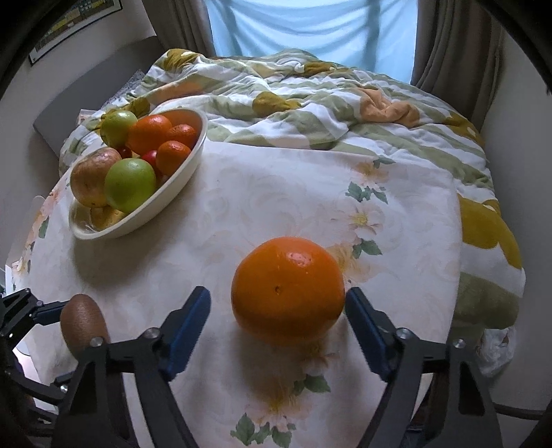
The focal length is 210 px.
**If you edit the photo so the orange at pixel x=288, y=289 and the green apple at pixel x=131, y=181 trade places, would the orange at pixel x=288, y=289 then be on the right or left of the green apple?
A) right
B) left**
B)

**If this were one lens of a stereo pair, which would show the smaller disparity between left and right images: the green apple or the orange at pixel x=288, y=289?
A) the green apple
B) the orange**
A)

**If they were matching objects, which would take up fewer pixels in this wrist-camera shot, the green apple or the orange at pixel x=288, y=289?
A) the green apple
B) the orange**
A)

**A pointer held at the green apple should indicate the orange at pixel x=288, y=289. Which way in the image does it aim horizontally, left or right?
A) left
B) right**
B)

